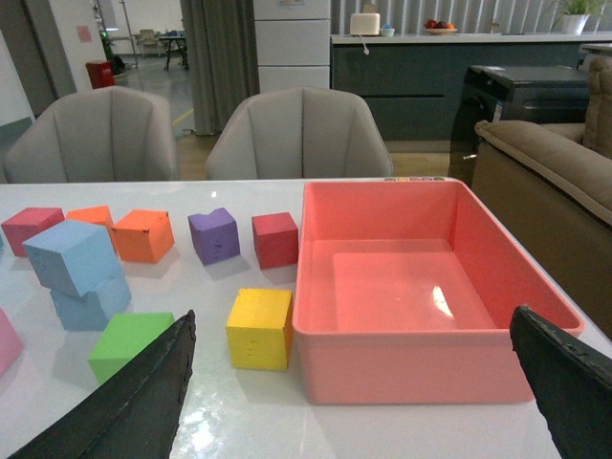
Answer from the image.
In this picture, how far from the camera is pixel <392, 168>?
The distance from the camera to pixel <392, 168> is 100.3 centimeters.
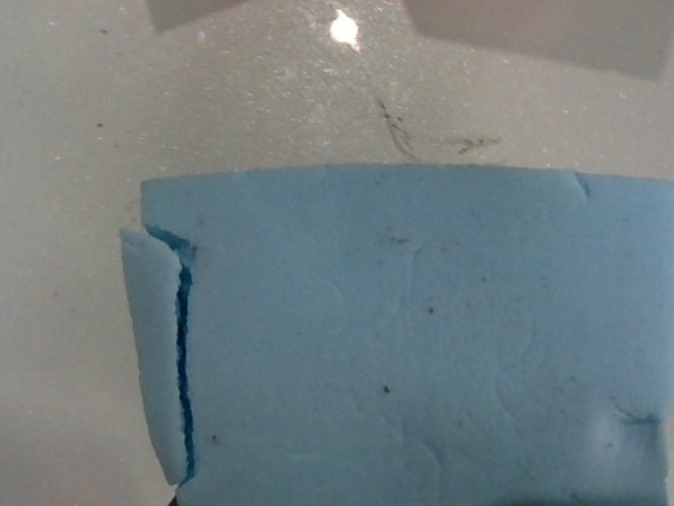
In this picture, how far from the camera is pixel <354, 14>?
The distance from the camera to pixel <354, 14> is 16.9 centimeters.
